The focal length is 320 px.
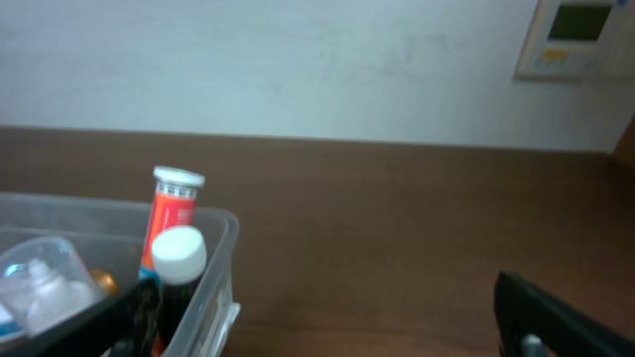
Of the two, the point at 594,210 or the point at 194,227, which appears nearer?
the point at 194,227

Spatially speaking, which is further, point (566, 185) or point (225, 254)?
point (566, 185)

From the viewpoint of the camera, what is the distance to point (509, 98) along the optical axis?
22.88 inches

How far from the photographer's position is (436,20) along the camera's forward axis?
521 millimetres

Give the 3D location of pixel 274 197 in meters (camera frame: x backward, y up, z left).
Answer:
(-0.449, -0.028, 0.056)

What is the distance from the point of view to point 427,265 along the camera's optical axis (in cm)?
34.5

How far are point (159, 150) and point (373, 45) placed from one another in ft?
1.354

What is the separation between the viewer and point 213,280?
19.3cm

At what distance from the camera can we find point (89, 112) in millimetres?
615

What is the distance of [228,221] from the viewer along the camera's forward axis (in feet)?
0.769

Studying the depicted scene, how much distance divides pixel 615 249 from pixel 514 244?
0.119m

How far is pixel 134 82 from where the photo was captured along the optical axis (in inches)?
23.03

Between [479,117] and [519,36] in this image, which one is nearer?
[519,36]

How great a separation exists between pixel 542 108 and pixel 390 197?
0.371m

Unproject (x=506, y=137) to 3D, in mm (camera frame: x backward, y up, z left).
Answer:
(-617, 77, -370)

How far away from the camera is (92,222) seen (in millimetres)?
254

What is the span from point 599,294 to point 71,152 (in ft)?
2.480
